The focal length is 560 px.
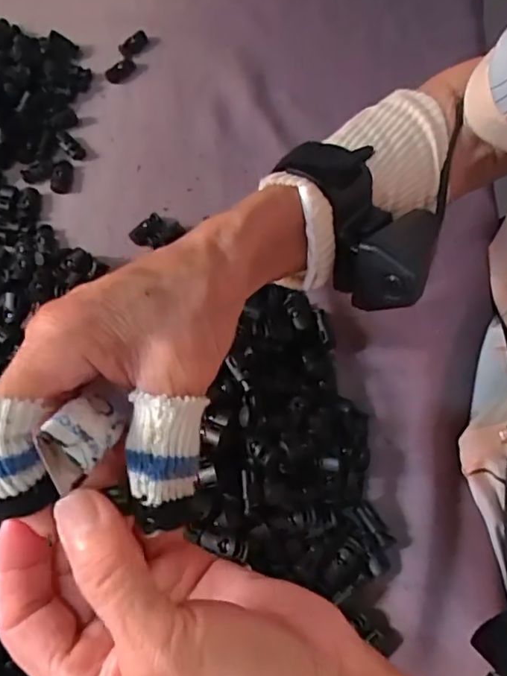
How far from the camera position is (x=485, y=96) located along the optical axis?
0.291m

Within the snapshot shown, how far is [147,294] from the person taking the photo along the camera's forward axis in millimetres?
195

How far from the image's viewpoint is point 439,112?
307mm

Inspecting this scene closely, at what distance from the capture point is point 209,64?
487mm

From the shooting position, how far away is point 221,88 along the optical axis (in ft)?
1.555

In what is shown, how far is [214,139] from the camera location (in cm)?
45.9

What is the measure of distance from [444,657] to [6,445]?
27.4 cm

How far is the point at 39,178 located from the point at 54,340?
1.010ft

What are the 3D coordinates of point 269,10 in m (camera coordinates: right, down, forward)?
(0.014, -0.318, 0.516)

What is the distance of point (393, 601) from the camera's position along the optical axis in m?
0.336

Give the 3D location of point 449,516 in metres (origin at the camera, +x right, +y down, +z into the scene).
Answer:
(0.118, 0.105, 0.349)

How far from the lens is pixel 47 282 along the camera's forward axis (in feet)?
1.243

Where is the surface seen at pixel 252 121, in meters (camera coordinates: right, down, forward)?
(-0.002, -0.191, 0.468)

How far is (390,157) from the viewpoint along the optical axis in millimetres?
291

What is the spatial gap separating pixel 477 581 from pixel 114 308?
0.277 metres

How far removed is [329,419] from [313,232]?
0.136 metres
